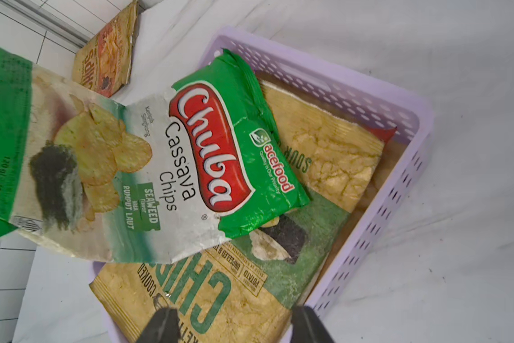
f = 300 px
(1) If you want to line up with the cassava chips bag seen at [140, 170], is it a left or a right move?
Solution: Left.
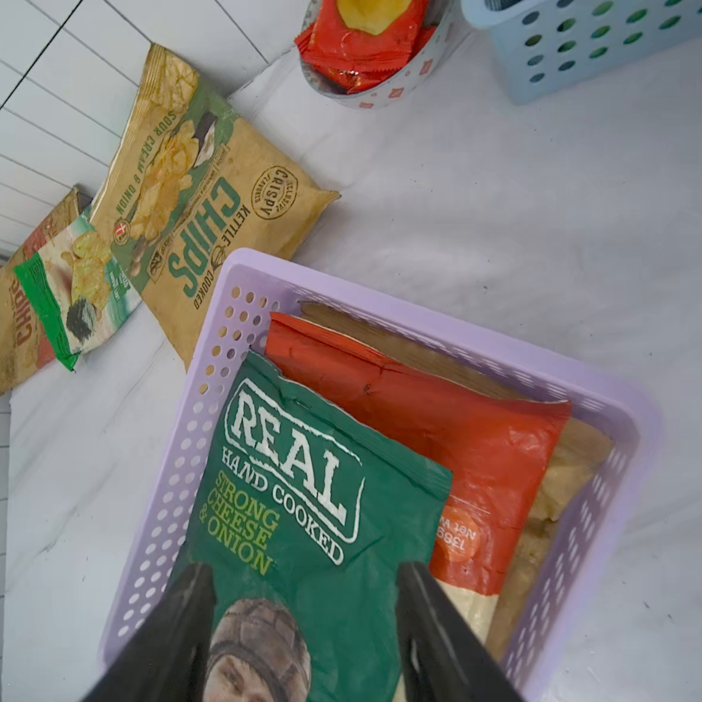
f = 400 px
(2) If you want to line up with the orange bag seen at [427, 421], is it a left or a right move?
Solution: Right.
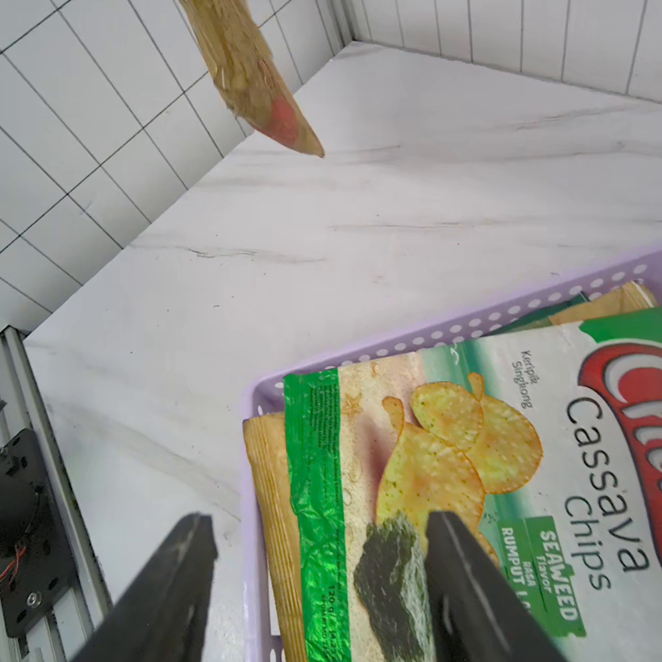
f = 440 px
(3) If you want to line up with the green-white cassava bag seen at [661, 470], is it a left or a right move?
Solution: Right.
